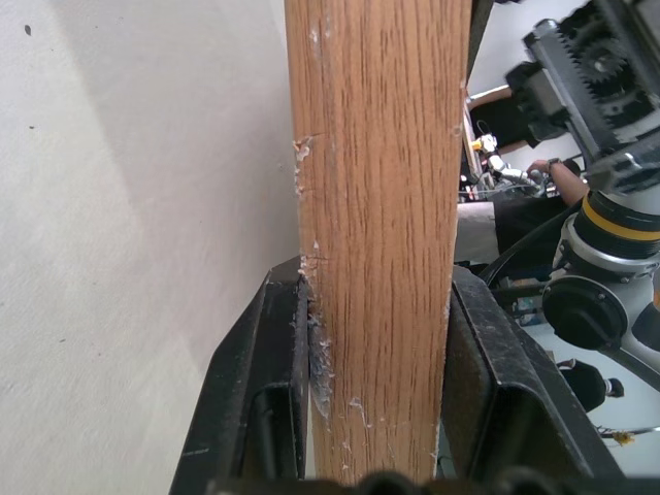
(1) From where this photo was taken, how far away is pixel (318,205)? (in inches)
Solution: I'd estimate 2.8 in.
(2) How much distance separates the camera from pixel (443,38)? (in inches)
Solution: It's about 2.5 in away.
(3) Can you tell how far pixel (474,473) is from the camera? (in inches)
Solution: Looks like 2.6 in.
(4) What's the camera depth reading for pixel (321,386)? (in inches)
Solution: Around 3.2 in.
(5) Guess how far pixel (355,215) is from the lens. (in inches)
Solution: Estimated at 2.7 in.
